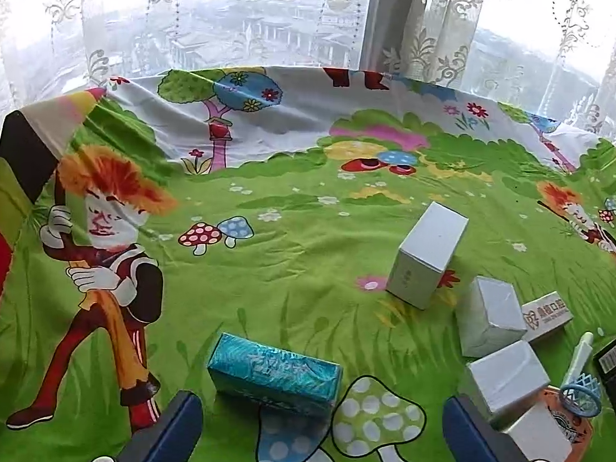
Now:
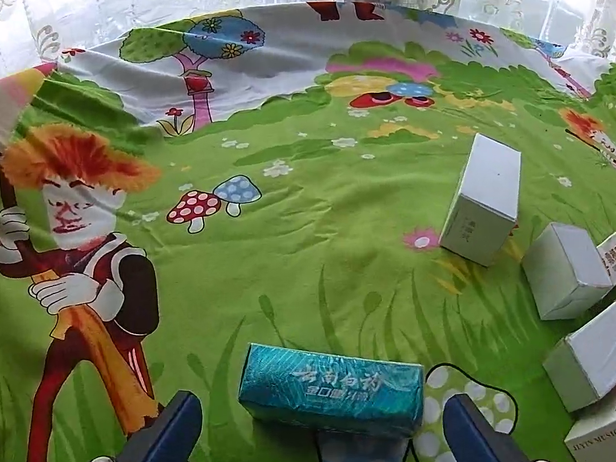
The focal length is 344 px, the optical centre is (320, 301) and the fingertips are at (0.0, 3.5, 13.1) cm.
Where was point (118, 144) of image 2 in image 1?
[148, 173]
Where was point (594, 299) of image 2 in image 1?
[509, 341]
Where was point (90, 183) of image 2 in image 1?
[122, 200]
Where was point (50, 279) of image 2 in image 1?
[83, 267]
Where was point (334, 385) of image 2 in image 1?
[274, 367]
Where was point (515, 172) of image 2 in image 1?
[456, 235]
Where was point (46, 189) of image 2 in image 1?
[89, 198]
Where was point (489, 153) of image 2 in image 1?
[436, 218]
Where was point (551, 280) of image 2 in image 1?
[471, 323]
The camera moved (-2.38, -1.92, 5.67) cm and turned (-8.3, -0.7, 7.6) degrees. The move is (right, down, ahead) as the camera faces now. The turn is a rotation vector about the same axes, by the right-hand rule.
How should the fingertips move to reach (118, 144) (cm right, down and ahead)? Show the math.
Match in image 1: (148, 173)
Lens distortion: too large to triangulate
Depth by eye ≈ 22.2 cm
Right of the camera ≈ -16.4 cm
Down from the camera ≈ -12.7 cm
Offset = (right, down, depth) - fingertips = (-16.4, -12.7, 22.2) - (0.0, 3.5, 13.1) = (-16.4, -16.2, 9.1) cm
Is that point where the fingertips would close? no
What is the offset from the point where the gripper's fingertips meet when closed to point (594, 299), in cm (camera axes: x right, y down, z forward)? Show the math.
Match in image 1: (509, 341)
Lens distortion: too large to triangulate
Depth by eye ≈ 15.0 cm
Right of the camera ≈ 15.7 cm
Down from the camera ≈ -0.1 cm
Offset = (right, down, depth) - fingertips = (15.7, -0.1, 15.0) - (0.0, 3.5, 13.1) = (15.7, -3.6, 1.9) cm
Is that point where the fingertips would close? no
